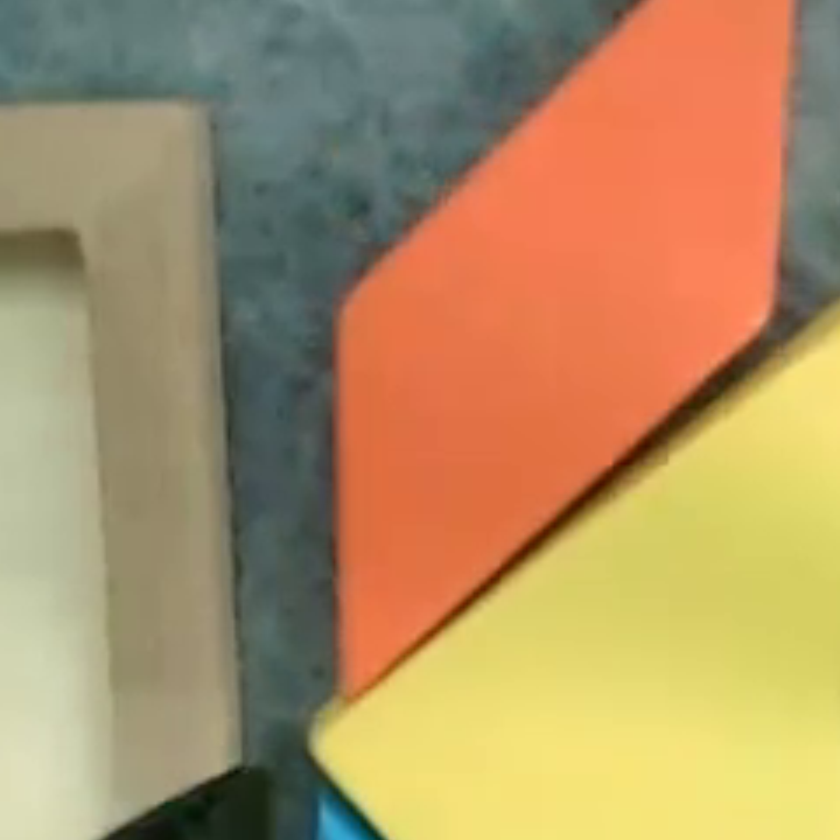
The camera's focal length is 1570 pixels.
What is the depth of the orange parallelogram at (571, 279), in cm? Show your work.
Real size ~ 2.5 cm
Edges: (466, 174), (689, 396)
Size in the image = sqrt((689 - 466)**2 + (396 - 174)**2) = 315 px
Depth = focal length * real size / size in the image = 1570 * 2.5 / 315 = 12.5 cm
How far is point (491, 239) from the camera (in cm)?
12.7
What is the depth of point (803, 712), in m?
0.13
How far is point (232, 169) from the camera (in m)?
0.14
